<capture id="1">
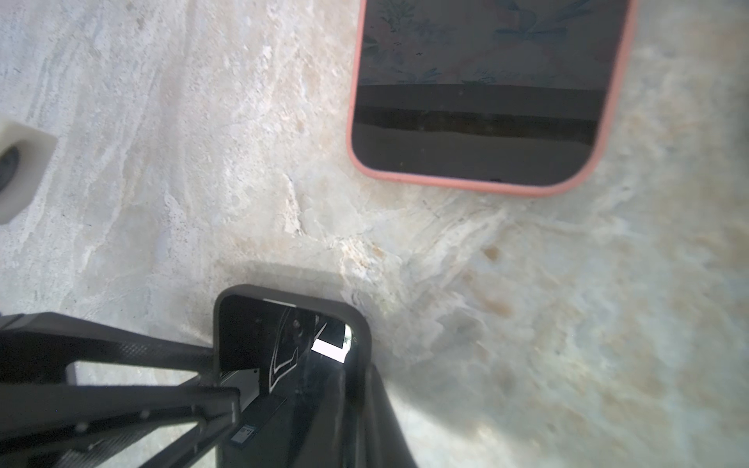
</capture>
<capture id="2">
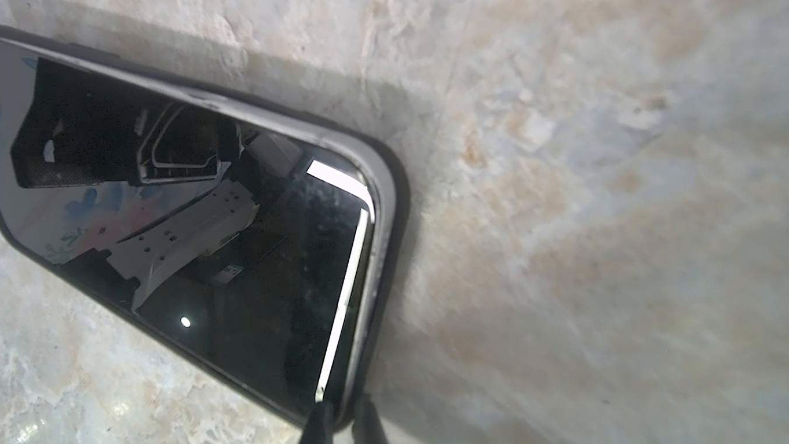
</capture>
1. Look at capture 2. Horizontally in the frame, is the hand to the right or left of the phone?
right
